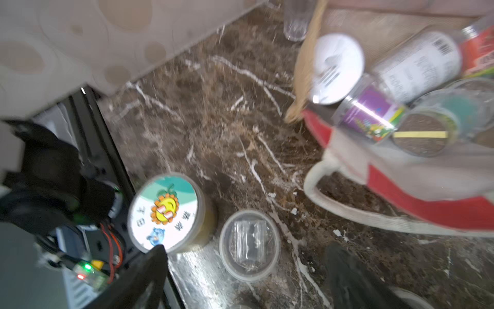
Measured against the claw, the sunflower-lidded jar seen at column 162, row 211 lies left.
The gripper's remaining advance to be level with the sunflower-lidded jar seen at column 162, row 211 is 8.1 cm.
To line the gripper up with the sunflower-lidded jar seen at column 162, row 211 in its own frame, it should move 9.4 cm left and 5.2 cm down.
